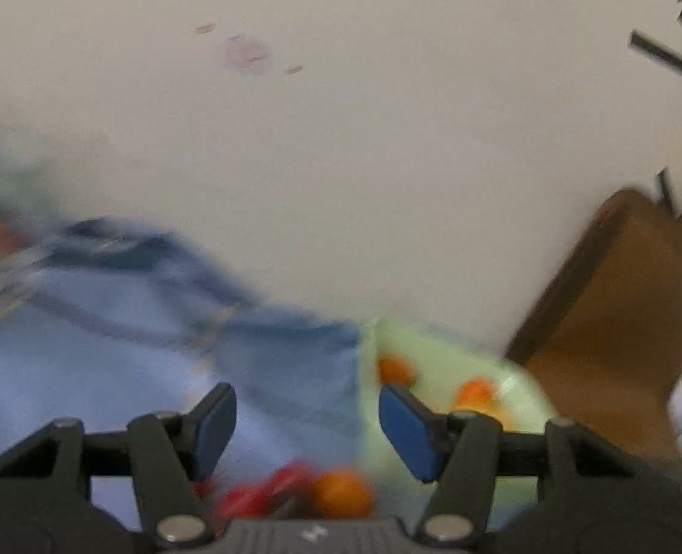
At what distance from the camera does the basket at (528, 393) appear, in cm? 38.4 cm
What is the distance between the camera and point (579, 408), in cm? 47.4 cm
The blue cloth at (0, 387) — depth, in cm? 20.3 cm
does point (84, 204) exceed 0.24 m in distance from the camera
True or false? True
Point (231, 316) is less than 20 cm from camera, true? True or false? False
